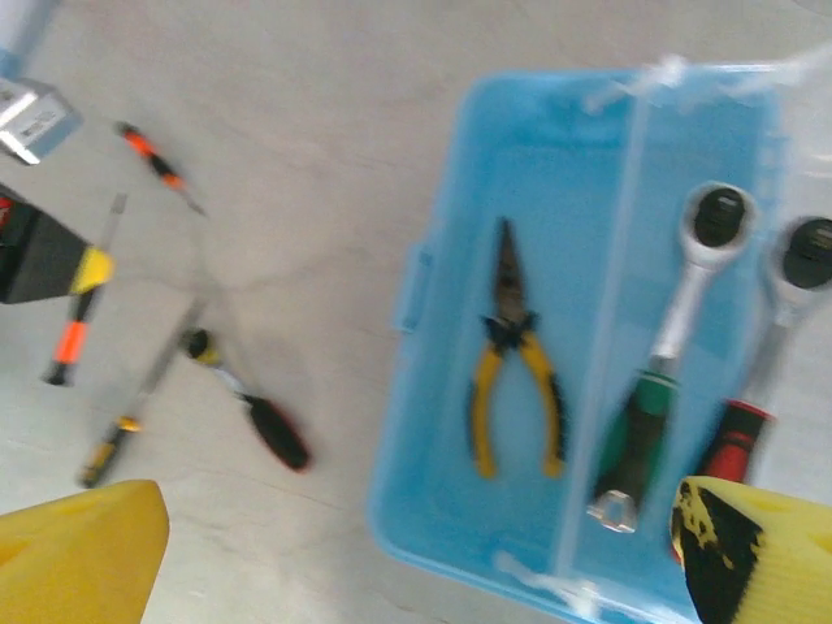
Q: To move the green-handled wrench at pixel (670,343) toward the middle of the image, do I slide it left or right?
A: Left
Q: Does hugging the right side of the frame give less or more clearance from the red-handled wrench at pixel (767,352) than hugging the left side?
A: Less
